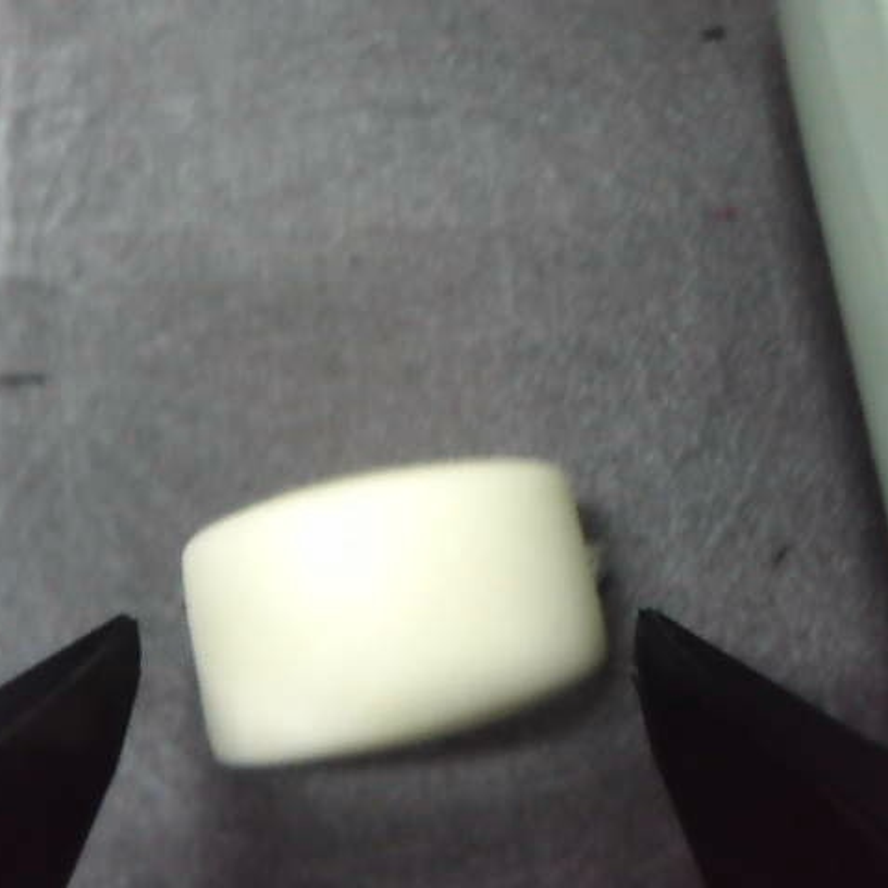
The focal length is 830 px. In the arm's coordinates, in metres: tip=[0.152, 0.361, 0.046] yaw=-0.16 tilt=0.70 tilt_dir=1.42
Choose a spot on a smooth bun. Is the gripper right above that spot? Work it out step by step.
Smooth bun: at (394, 607)
Spot straight below the gripper: (393, 641)
Gap right in the image ≈ 0.000 m
Gap up in the image ≈ 0.004 m
Image right, in the arm's axes = (cos(yaw), sin(yaw)) = (cos(-0.16), sin(-0.16)) = (0.987, -0.159)
Image up, in the arm's axes = (-sin(yaw), cos(yaw)) = (0.159, 0.987)
Move = gap right · image right + gap up · image up = 0.000 · (0.987, -0.159) + 0.004 · (0.159, 0.987) = (0.001, 0.004) m
Goal = tip + move = (0.152, 0.361) + (0.001, 0.004) = (0.153, 0.365) m
Length of the move = √(0.001² + 0.004²) = 0.004 m
Lined up (within 0.02 m)? 0.004 < 0.02, so yes
